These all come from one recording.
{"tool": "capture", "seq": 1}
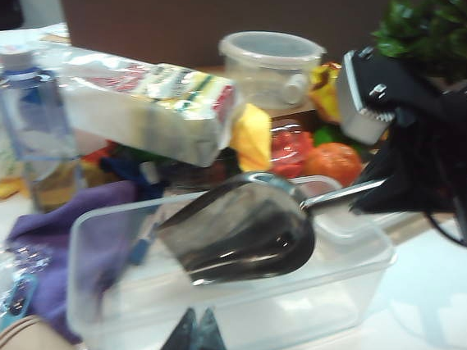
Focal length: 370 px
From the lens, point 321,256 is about 46 centimetres away.
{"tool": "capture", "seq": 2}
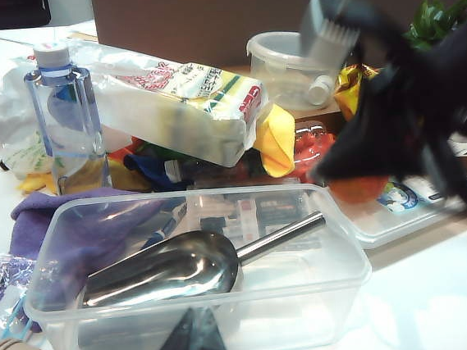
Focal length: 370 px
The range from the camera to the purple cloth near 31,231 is 41 centimetres.
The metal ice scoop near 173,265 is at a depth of 40 centimetres.
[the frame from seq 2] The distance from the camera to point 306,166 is 54 centimetres.
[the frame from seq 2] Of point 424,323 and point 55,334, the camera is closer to point 55,334.
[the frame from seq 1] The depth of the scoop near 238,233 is 37 centimetres.
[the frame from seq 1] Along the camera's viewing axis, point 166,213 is 41 centimetres out.
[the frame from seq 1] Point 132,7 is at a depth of 65 centimetres.
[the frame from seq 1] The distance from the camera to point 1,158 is 52 centimetres.
